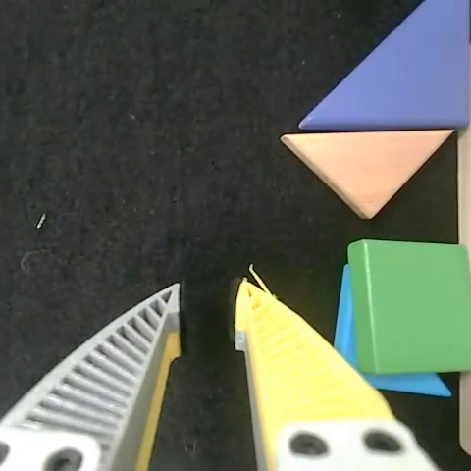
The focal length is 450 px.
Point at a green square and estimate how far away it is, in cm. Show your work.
Location: (411, 305)
Edge pixels: (407, 243), (419, 373)
Size in the image = sqrt((419 - 407)^2 + (373 - 243)^2) = 131 px
Actual size ≈ 3.5 cm
Distance from the camera = focal length * actual size / size in the image = 450 * 3.5 / 131 = 12.0 cm
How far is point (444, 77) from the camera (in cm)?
12.7
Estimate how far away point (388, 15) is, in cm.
13.3
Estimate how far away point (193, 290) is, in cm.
13.4
